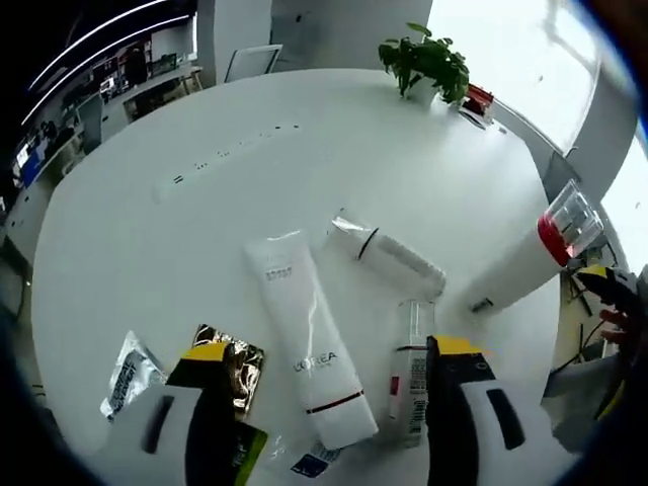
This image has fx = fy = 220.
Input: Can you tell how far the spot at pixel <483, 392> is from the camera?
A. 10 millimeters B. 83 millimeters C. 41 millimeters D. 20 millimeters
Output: C. 41 millimeters
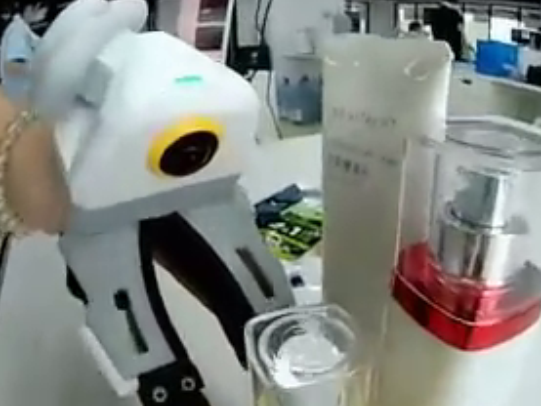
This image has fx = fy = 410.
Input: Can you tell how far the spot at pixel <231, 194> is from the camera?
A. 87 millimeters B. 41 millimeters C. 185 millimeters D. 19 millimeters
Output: C. 185 millimeters
